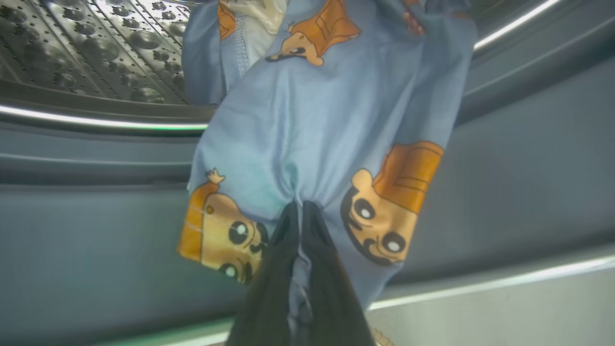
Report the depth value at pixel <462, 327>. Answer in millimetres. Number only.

338

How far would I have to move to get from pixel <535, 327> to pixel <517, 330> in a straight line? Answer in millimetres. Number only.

33

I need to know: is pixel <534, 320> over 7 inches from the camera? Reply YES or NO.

YES

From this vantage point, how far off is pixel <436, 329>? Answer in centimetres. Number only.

33.5

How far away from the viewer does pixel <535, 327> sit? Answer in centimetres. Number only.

34.3

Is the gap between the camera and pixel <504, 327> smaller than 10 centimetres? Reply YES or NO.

NO

